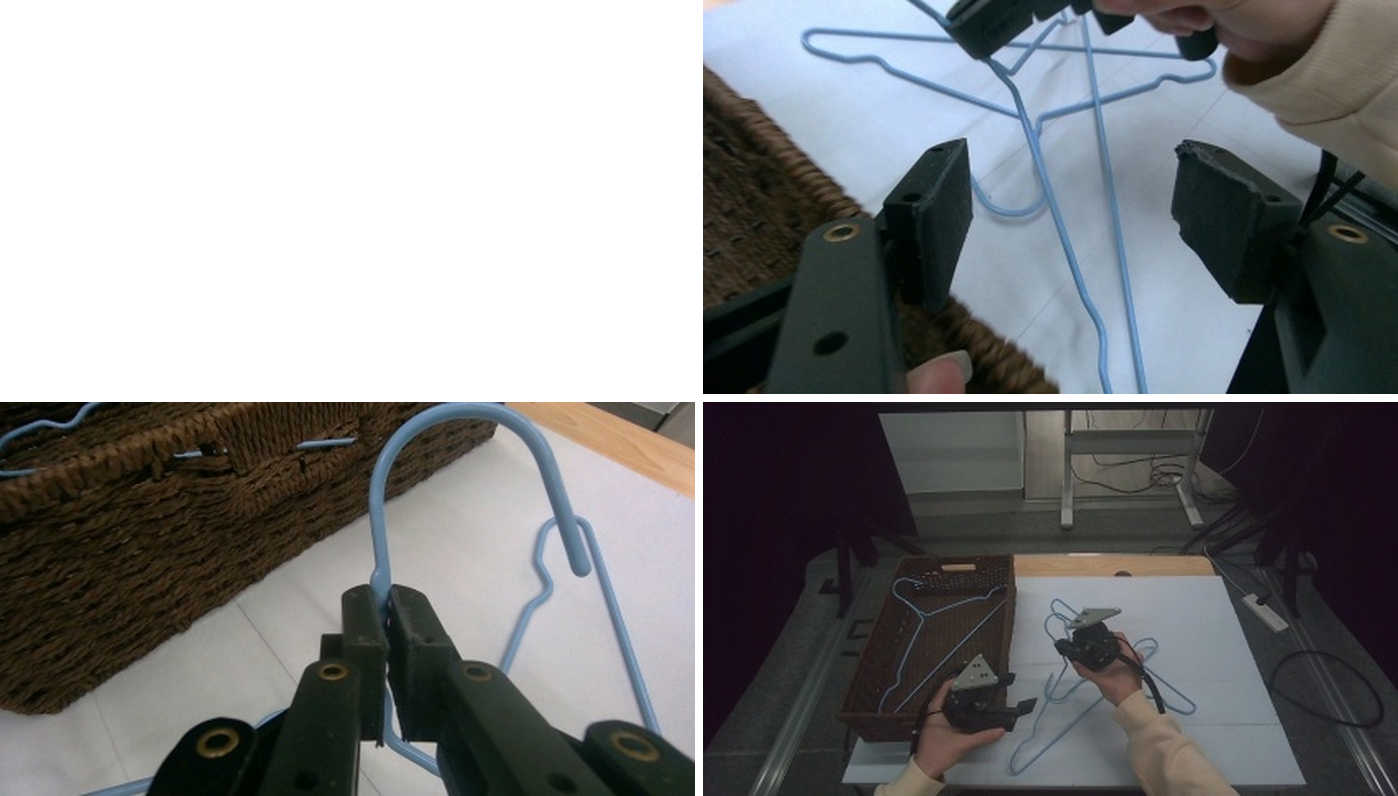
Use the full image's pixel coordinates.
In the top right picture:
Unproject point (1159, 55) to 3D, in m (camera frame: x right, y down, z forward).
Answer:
(0.114, -0.148, 0.370)

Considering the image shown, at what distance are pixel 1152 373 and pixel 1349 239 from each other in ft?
0.53

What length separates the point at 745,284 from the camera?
0.625 ft

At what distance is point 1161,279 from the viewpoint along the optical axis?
23.3 cm

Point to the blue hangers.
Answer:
(1064, 214)

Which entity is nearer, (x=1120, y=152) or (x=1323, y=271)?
(x=1323, y=271)

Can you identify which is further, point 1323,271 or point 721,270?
point 721,270

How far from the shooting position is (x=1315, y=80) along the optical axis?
0.18 metres

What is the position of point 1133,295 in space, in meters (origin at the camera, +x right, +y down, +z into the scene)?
(0.052, 0.062, 0.224)

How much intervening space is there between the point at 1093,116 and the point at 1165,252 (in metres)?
0.13

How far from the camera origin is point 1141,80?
0.34 m

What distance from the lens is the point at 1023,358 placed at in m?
0.09

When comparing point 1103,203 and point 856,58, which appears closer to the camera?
point 1103,203

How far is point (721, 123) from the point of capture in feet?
0.46

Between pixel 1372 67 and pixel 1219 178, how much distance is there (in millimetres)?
152

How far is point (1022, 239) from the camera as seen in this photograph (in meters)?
0.23

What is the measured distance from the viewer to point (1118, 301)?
0.22m

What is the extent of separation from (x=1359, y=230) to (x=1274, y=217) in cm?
1.6
